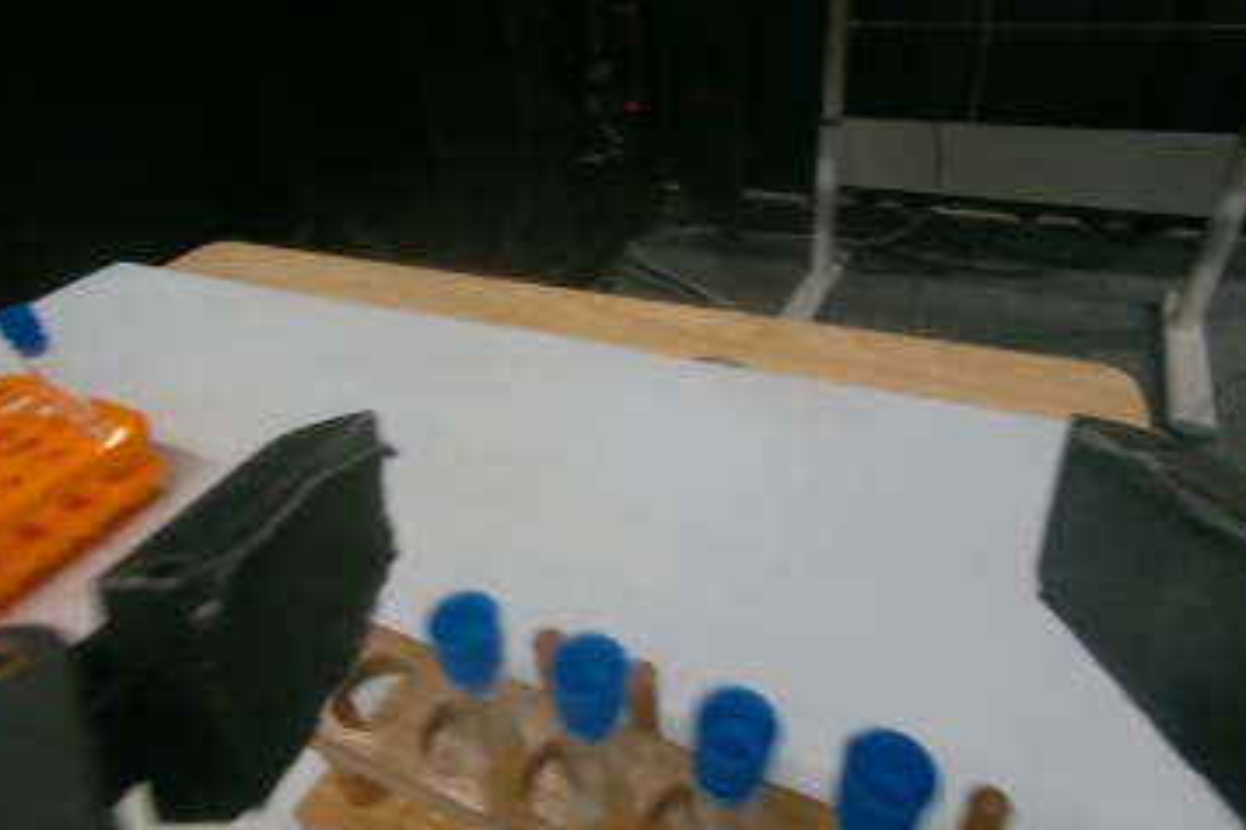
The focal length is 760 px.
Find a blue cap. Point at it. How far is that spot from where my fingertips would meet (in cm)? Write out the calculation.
Where the fingertips would meet: pixel (695, 452), depth ≈ 11.2 cm
Blue cap: pixel (589, 674), depth ≈ 15.1 cm
Forward = object depth - fingertip depth = 15.1 - 11.2 = 3.9 cm
Right of the fingertips ≈ -1.8 cm
Down from the fingertips ≈ 4.6 cm
Distance = √(forward² + right² + down²) = √(3.9² + (-1.8)² + 4.6²) = 6.3 cm
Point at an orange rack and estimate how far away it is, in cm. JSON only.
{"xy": [15, 481], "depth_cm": 34.9}
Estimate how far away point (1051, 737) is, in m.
0.26
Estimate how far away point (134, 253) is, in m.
1.38
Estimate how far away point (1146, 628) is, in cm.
7.1
